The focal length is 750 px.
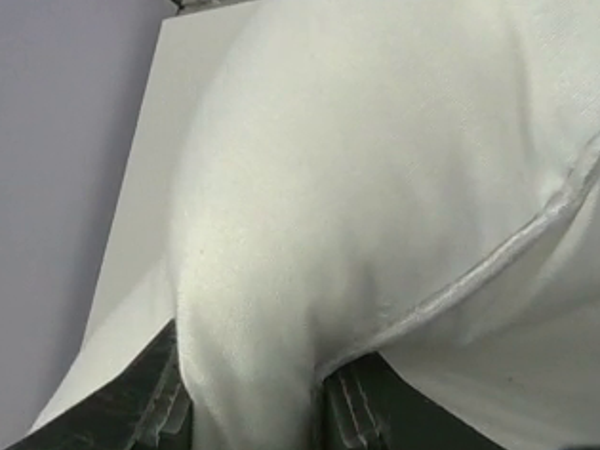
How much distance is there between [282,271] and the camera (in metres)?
0.112

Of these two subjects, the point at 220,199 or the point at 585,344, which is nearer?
the point at 220,199

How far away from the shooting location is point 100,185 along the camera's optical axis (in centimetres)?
97.4

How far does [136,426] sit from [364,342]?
0.044 m

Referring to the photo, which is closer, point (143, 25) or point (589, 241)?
point (589, 241)

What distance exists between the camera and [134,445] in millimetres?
80

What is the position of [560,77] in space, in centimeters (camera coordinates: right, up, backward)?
(4.3, 2.4, -12.6)

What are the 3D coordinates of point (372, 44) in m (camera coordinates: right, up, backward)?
(0.012, 0.030, -0.125)

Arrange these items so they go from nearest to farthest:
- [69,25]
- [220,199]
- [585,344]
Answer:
[220,199], [585,344], [69,25]

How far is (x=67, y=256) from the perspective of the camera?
0.940 metres

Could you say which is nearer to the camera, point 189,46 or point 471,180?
point 471,180

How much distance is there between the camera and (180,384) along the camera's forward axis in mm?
103

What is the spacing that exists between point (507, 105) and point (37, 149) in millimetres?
853

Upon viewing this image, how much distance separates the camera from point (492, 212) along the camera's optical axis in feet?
0.407

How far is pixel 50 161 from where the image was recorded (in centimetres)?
91.3

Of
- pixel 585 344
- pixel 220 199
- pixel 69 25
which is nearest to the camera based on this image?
pixel 220 199

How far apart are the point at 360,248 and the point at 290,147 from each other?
1.9 centimetres

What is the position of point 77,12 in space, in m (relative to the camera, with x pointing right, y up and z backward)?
(-0.282, 0.269, -0.935)

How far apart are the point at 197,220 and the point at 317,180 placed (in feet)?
0.064

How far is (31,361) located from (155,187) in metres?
0.261

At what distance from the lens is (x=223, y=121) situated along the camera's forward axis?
12.5 cm

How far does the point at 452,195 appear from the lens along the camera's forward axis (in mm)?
122

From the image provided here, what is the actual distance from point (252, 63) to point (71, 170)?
0.857m
